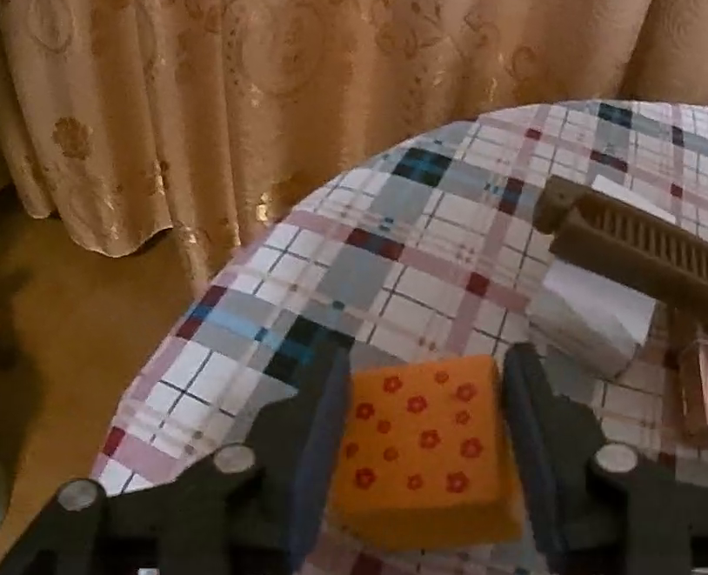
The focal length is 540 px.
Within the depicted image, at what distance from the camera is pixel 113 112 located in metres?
0.707

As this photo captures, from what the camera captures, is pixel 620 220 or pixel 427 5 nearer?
pixel 620 220

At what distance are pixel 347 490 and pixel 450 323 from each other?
3.28 inches

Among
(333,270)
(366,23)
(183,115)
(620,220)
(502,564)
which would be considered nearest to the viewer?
(502,564)

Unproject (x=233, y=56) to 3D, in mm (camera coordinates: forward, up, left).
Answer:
(484, 225, 125)

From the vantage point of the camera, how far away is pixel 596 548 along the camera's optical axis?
2.50 inches

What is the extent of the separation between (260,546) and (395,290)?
125 millimetres

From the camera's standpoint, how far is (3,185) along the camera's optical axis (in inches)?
39.01

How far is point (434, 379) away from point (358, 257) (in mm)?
84

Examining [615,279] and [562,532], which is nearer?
[562,532]

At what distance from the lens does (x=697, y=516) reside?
63 mm

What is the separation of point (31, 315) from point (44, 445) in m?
0.262

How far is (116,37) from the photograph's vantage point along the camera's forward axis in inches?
24.64

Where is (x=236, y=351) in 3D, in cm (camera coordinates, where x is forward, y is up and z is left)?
(16.5, -2.1, 3.7)

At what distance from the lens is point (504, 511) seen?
101mm

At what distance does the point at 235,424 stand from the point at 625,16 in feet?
1.230

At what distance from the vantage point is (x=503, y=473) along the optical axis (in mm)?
101

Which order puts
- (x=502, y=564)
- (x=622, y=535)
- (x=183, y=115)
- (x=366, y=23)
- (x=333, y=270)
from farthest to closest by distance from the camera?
1. (x=183, y=115)
2. (x=366, y=23)
3. (x=333, y=270)
4. (x=502, y=564)
5. (x=622, y=535)

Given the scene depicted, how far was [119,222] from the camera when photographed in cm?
85.4

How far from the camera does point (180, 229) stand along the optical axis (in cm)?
74.2

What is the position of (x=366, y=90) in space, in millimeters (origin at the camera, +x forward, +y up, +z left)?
(557, 215, -11)

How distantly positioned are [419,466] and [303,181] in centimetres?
55.0

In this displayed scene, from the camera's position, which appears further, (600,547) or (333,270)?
(333,270)
